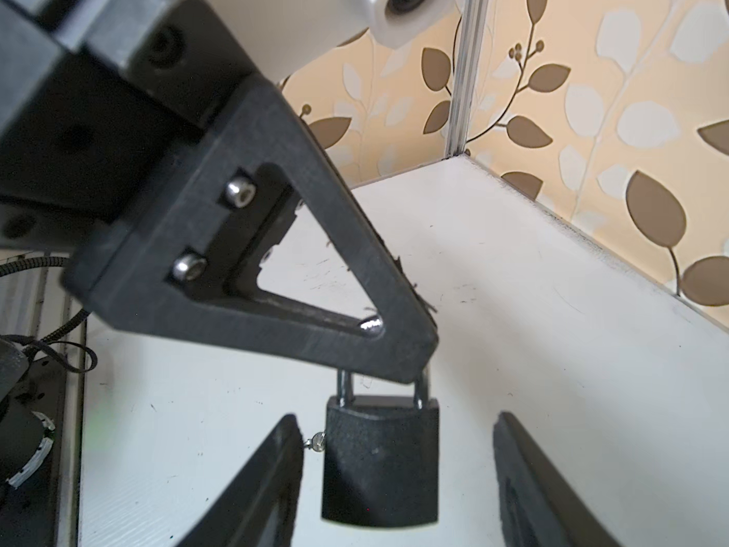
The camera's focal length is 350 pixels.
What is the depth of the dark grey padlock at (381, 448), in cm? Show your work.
Real size ≈ 3.0 cm
Edges: (324, 447), (438, 449)
Size in the image = √((438 - 324)² + (449 - 447)²) = 114 px
Depth = focal length · real size / size in the image = 350 · 3.0 / 114 = 9.2 cm
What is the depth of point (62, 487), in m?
0.305
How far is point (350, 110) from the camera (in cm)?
67.3
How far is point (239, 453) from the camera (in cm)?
33.3
